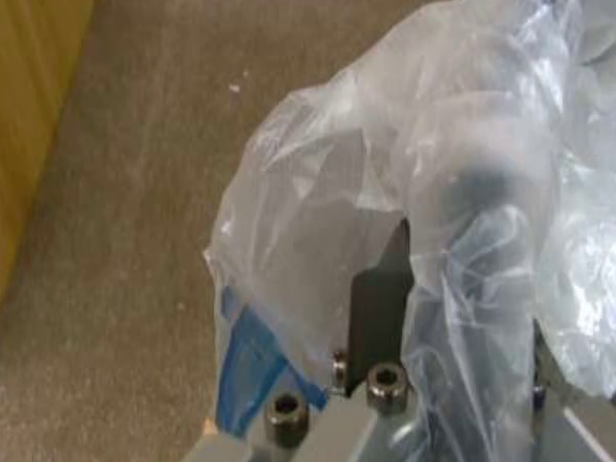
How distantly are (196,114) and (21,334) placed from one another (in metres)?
0.24

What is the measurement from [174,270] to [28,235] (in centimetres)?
13.3

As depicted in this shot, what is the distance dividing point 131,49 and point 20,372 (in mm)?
297

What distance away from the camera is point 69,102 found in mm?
572

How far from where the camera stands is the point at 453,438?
0.09 meters

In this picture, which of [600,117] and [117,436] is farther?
[117,436]

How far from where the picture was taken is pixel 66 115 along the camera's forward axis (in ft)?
1.85

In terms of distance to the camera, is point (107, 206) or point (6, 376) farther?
point (107, 206)

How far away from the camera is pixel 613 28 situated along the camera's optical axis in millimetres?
145

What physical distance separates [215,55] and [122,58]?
100mm

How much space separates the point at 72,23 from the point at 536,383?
1.937 feet

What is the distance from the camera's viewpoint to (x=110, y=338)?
465mm

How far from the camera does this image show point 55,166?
53.6cm

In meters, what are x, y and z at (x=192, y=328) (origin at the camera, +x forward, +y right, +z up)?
(0.476, -0.103, -0.067)

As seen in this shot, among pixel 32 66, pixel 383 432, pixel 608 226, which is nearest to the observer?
pixel 383 432

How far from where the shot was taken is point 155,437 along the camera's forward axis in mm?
433

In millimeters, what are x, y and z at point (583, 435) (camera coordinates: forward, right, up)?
(77, 46, -26)

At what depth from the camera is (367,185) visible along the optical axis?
134 mm

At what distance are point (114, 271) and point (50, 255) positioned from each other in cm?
5.7

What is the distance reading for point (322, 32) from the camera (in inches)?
25.92

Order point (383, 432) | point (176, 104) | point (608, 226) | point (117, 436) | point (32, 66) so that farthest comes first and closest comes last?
point (176, 104)
point (32, 66)
point (117, 436)
point (608, 226)
point (383, 432)

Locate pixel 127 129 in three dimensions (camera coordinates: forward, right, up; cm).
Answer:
(56.4, -18.7, 8.0)
